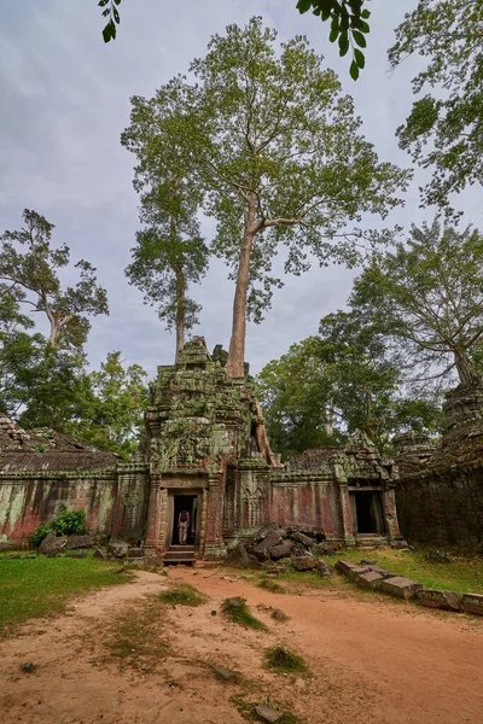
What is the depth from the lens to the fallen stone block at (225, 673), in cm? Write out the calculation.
Edges: (211, 668), (239, 679)
Physical size across the view ~ 30.0 cm
Size in the image = sqrt((239 - 211)**2 + (679 - 668)**2) = 30 px
Focal length ~ 380 px
Depth = focal length * physical size / size in the image = 380 * 30.0 / 30 = 380.0 cm
